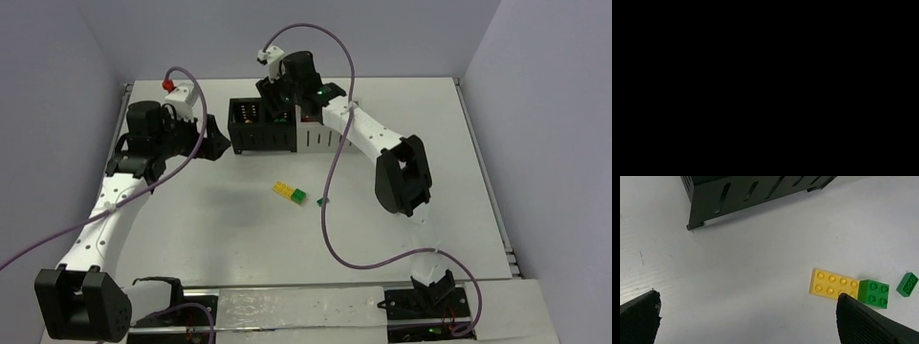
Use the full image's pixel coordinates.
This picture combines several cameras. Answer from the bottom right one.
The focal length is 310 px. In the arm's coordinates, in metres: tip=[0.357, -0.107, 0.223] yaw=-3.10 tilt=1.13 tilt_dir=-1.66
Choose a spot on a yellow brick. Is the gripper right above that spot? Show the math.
Yellow brick: pixel (833, 283)
Going straight down, the gripper lands at: (708, 316)
Offset right in the image ≈ 0.156 m
Offset up in the image ≈ 0.045 m
Image right, in the arm's axes = (cos(yaw), sin(yaw)) = (cos(-3.10), sin(-3.10)) = (-0.999, -0.042)
Image up, in the arm's axes = (-sin(yaw), cos(yaw)) = (0.042, -0.999)
Move = offset right × image right + offset up × image up = 0.156 × (-0.999, -0.042) + 0.045 × (0.042, -0.999) = (-0.154, -0.052) m
Target = tip + move = (0.357, -0.107) + (-0.154, -0.052) = (0.203, -0.159) m
Length of the move = √((-0.154)² + (-0.052)²) = 0.163 m
Lined up (within 0.02 m)? 0.163 ≥ 0.02, so no
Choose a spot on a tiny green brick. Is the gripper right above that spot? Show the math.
Tiny green brick: pixel (907, 284)
Going straight down, the gripper lands at: (708, 316)
Offset right in the image ≈ 0.268 m
Offset up in the image ≈ 0.049 m
Image right, in the arm's axes = (cos(yaw), sin(yaw)) = (cos(-3.10), sin(-3.10)) = (-0.999, -0.042)
Image up, in the arm's axes = (-sin(yaw), cos(yaw)) = (0.042, -0.999)
Move = offset right × image right + offset up × image up = 0.268 × (-0.999, -0.042) + 0.049 × (0.042, -0.999) = (-0.266, -0.060) m
Target = tip + move = (0.357, -0.107) + (-0.266, -0.060) = (0.091, -0.167) m
Length of the move = √((-0.266)² + (-0.060)²) = 0.273 m
Lined up (within 0.02 m)? 0.273 ≥ 0.02, so no
